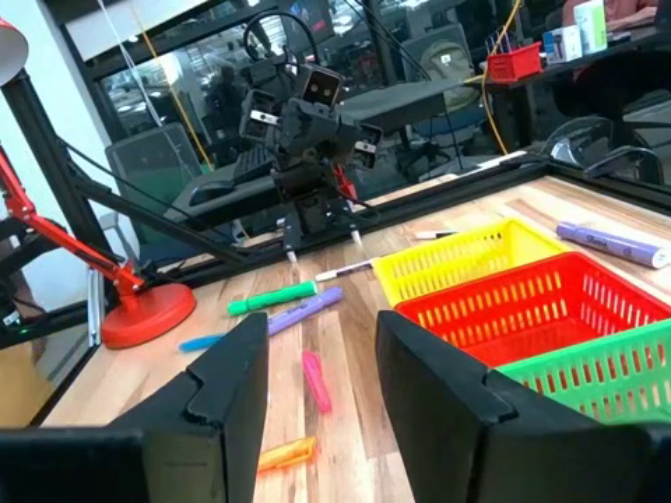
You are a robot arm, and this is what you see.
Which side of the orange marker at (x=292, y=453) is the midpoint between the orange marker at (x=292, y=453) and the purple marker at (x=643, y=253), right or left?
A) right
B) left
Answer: A) right
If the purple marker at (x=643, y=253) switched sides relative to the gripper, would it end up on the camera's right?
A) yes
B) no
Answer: B) no
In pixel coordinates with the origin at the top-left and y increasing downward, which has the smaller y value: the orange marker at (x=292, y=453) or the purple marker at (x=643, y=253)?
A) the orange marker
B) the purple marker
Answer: B) the purple marker
